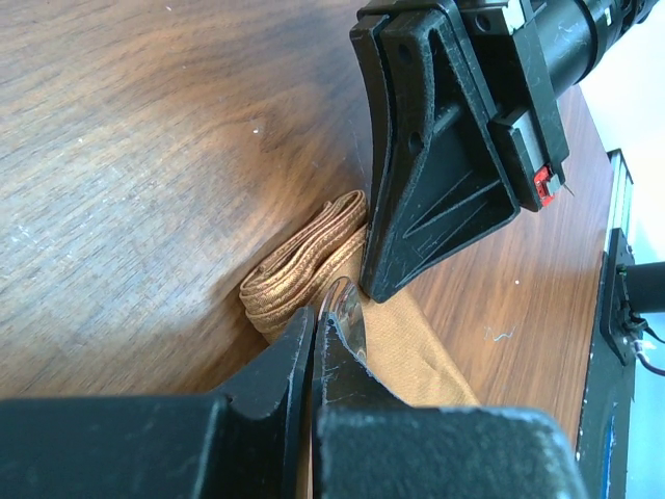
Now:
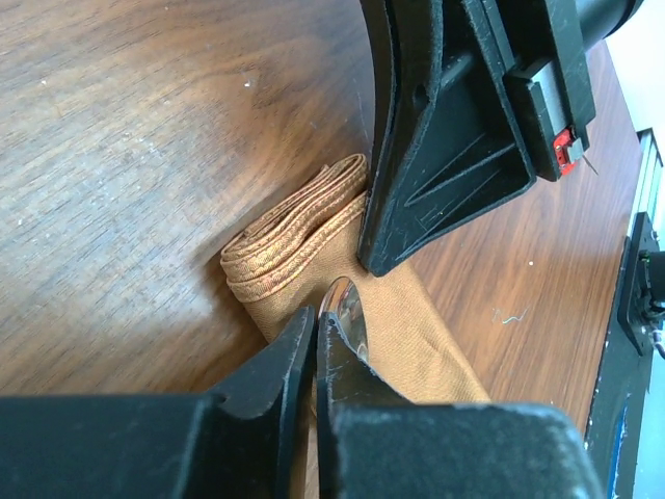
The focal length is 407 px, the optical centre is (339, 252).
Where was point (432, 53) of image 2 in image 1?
[426, 106]
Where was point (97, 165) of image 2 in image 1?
[127, 213]
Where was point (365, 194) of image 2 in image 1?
[365, 227]
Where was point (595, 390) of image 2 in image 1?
[584, 400]
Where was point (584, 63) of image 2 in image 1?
[556, 112]
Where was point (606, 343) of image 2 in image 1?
[591, 355]
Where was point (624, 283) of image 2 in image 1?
[604, 296]
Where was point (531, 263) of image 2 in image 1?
[517, 282]
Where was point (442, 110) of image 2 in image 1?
[434, 153]
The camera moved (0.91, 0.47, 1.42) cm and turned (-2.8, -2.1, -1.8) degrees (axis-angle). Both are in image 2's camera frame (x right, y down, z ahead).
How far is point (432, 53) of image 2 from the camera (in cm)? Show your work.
Match in image 1: (426, 106)
Lens distortion: small
Corrected for the turn = (426, 106) rotated by (2.8, 2.1, 1.8) degrees = (449, 85)
Shift in y = 85 − 53 = 32 px
Pixels from centre = 85 − 252 = -167 px
Depth = (focal length × move down − pixels from centre × move ahead) ÷ shift = (407 × 0.47 − (-167) × 1.42) ÷ 32 = (191.29 − (-237.14)) ÷ 32 = 428.43 ÷ 32 = 13.4 cm
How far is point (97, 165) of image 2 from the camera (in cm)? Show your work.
Match in image 1: (127, 213)
Lens distortion: small
Corrected for the turn = (127, 213) rotated by (2.8, 2.1, 1.8) degrees = (146, 187)
Shift in x = 146 − 97 = 49 px
Pixels from centre = 146 − 339 = -193 px
Depth = (focal length × move right − pixels from centre × move ahead) ÷ shift = (407 × 0.91 − (-193) × 1.42) ÷ 49 = (370.37 − (-274.06)) ÷ 49 = 644.43 ÷ 49 = 13.2 cm
